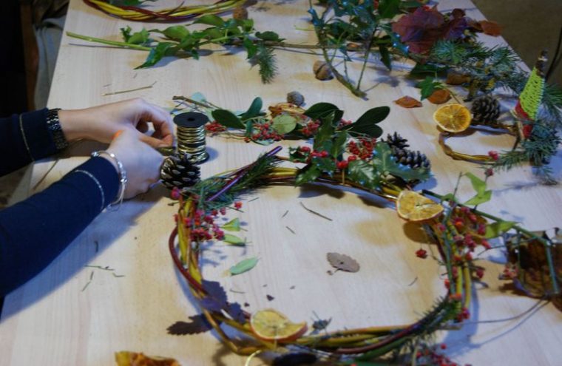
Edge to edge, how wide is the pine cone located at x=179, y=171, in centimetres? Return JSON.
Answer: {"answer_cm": 4.8}
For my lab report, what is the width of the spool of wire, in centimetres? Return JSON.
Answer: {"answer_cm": 3.6}
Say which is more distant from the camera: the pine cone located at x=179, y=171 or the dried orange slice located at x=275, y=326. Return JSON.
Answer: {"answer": "pine cone"}
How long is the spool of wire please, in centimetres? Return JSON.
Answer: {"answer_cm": 6.7}
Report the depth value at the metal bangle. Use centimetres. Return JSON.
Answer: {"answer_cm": 114.4}
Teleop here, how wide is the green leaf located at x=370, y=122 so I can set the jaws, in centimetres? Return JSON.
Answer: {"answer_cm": 3.6}
